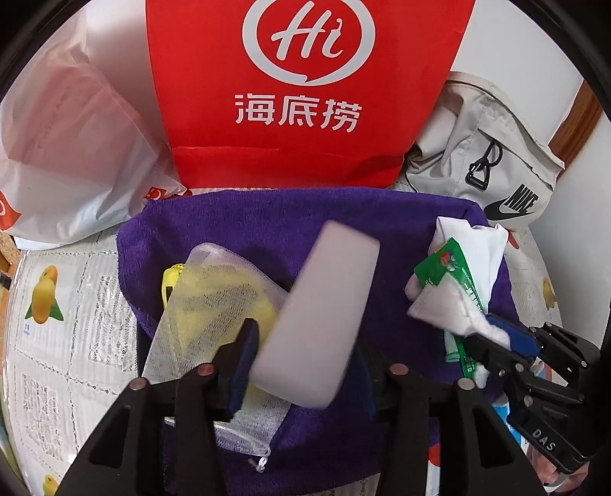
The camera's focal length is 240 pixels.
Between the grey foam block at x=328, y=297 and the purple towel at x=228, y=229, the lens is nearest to the grey foam block.
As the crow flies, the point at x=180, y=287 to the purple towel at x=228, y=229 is 6.9 cm.
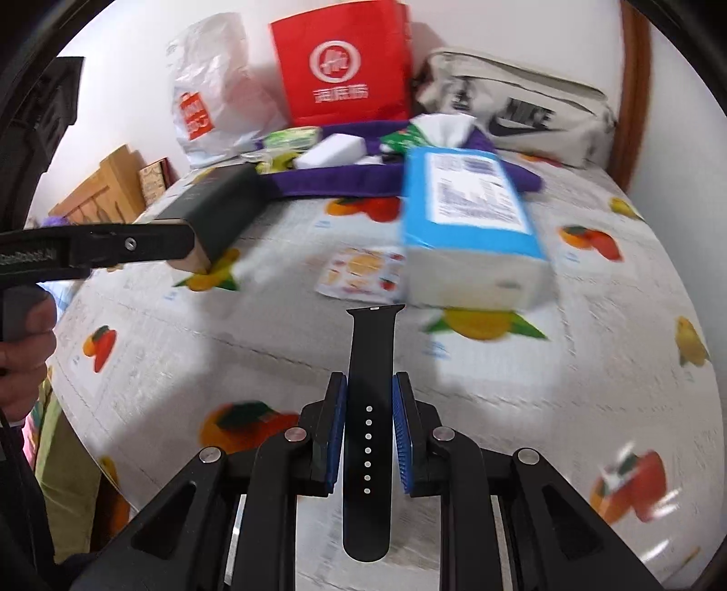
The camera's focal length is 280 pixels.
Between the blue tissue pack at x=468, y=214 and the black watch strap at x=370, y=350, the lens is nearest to the black watch strap.
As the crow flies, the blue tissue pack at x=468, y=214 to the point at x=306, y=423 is 14.9 cm.
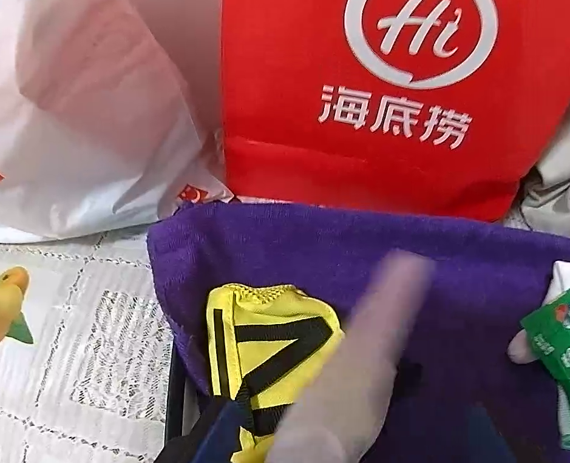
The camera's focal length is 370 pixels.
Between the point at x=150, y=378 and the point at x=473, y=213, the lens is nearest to the point at x=150, y=378.
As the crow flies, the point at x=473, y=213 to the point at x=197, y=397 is 23.7 cm.
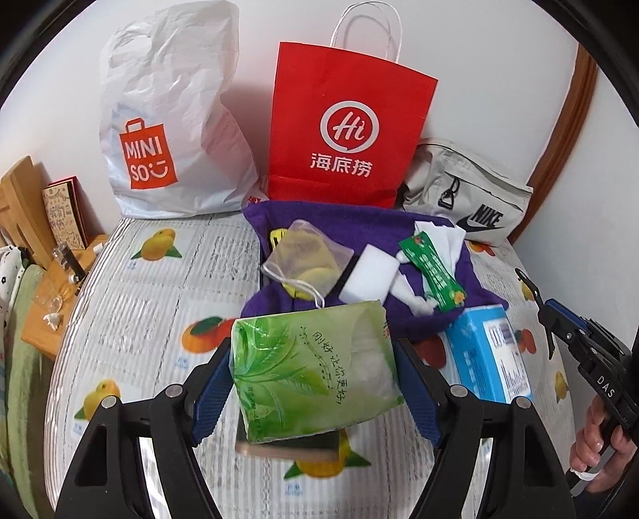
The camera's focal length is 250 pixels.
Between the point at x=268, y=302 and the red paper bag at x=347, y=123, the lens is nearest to the point at x=268, y=302.
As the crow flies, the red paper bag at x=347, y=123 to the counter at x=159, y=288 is 34.3 cm.
